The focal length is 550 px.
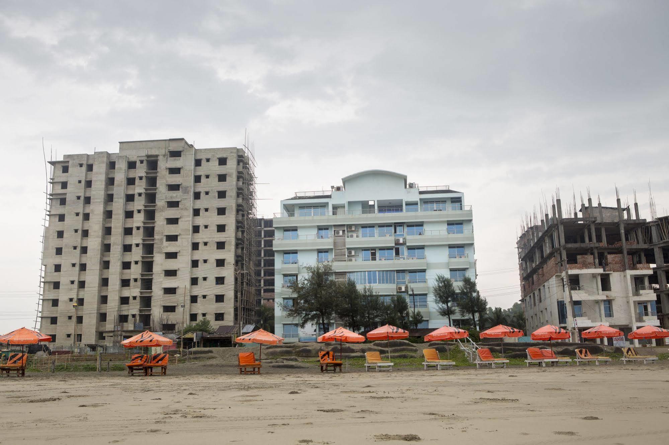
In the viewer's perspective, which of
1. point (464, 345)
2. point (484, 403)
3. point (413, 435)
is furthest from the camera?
point (464, 345)

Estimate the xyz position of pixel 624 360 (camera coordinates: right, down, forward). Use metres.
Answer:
(17.58, 8.35, 33.47)

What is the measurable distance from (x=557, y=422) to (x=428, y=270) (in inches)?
2469

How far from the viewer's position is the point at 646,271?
215 feet

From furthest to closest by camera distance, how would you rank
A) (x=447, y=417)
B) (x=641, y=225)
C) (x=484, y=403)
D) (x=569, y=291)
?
(x=641, y=225) > (x=569, y=291) > (x=484, y=403) > (x=447, y=417)

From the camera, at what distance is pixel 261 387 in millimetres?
19781

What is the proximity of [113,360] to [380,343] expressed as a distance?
22.3 m

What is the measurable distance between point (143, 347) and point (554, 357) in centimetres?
3655

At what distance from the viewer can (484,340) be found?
2254 inches

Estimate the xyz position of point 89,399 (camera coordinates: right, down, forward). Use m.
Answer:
(-6.98, 5.03, 15.73)

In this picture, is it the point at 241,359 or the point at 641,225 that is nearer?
the point at 241,359

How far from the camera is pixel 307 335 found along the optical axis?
70625 mm

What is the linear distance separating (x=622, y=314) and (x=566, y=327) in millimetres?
6665

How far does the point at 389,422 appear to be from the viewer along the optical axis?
1066cm

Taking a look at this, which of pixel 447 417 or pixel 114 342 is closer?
pixel 447 417

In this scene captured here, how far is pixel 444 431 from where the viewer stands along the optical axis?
31.2ft

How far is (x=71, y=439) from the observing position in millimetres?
9211

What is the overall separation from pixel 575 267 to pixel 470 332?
15.8m

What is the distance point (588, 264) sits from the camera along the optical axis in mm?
64562

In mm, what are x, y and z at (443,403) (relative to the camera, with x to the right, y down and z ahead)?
(2652, 4406, 13445)

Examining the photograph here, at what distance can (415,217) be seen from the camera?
7431 centimetres

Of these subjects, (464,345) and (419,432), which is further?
(464,345)

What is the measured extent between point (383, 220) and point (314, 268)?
46.4 feet
